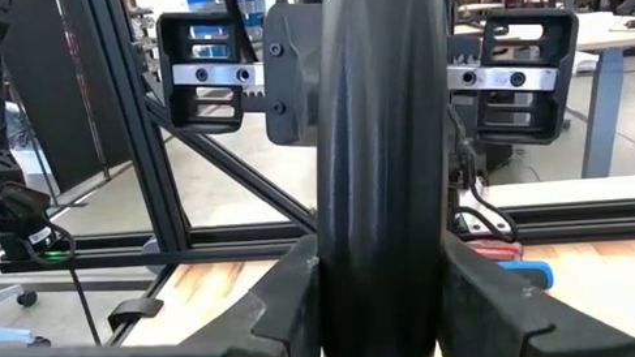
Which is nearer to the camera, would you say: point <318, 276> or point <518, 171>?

Point <318, 276>, I think.

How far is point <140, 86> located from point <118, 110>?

Around 4.7 cm.

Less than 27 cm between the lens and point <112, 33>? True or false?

false

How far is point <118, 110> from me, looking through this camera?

About 52.7 cm.

